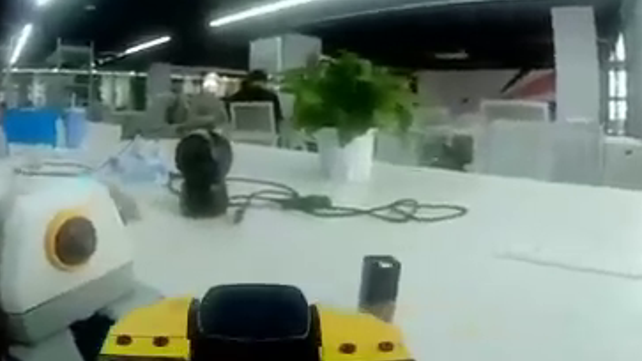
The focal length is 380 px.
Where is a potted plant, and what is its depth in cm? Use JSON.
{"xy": [347, 96], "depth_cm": 86.8}
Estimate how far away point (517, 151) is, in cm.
118.2
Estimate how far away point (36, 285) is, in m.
0.133
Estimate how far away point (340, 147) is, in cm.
91.2
